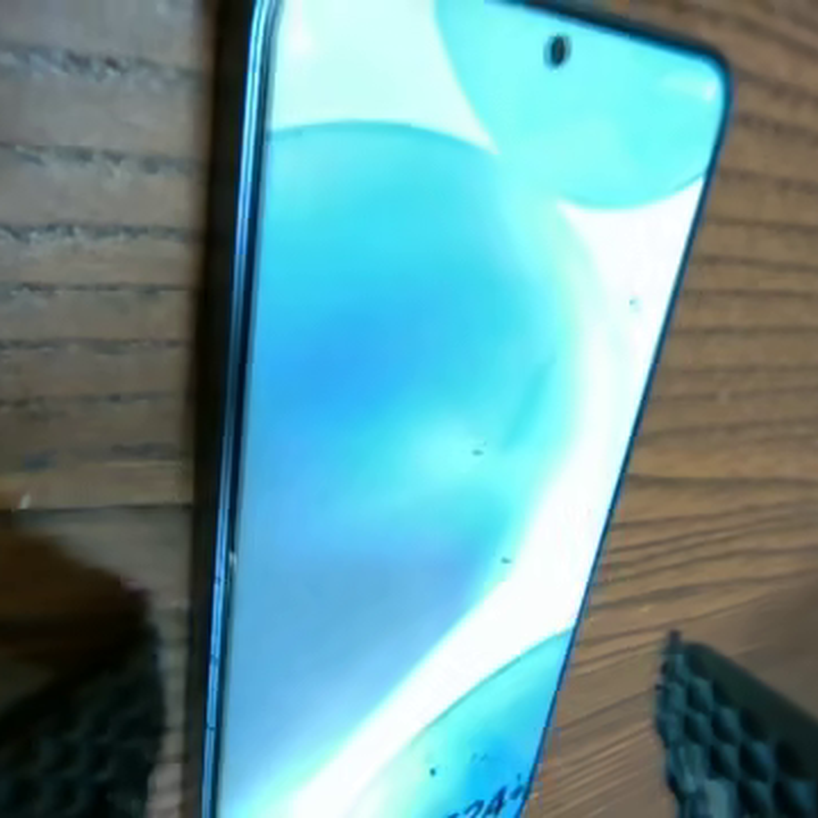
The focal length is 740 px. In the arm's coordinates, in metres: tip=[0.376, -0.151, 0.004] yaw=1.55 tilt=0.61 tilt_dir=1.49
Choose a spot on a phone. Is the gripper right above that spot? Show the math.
Phone: at (469, 139)
Spot straight below the gripper: (356, 615)
Error right in the image ≈ 0.017 m
Error up in the image ≈ 0.062 m
Image right, in the arm's axes = (cos(yaw), sin(yaw)) = (cos(1.55), sin(1.55)) = (0.021, 1.000)
Image up, in the arm's axes = (-sin(yaw), cos(yaw)) = (-1.000, 0.021)
Move = error right × image right + error up × image up = 0.017 × (0.021, 1.000) + 0.062 × (-1.000, 0.021) = (-0.062, 0.018) m
Target = tip + move = (0.376, -0.151) + (-0.062, 0.018) = (0.314, -0.133) m
Distance to move = √((-0.062)² + 0.018²) = 0.065 m
Lined up (within 0.02 m)? 0.065 ≥ 0.02, so no
